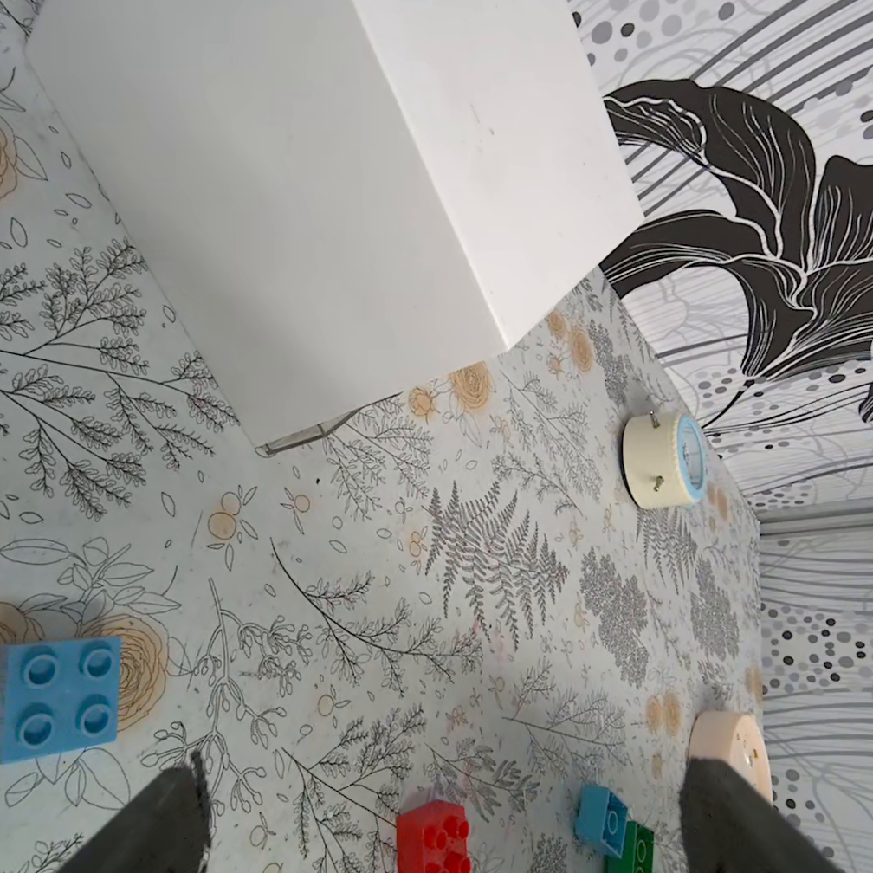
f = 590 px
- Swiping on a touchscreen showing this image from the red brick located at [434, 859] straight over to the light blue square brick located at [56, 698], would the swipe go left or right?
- left
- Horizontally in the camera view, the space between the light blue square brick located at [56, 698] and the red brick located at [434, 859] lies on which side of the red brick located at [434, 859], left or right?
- left
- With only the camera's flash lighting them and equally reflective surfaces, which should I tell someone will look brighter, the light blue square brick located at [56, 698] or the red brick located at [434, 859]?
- the light blue square brick
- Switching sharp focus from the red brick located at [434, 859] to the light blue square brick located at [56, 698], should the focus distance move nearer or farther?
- nearer
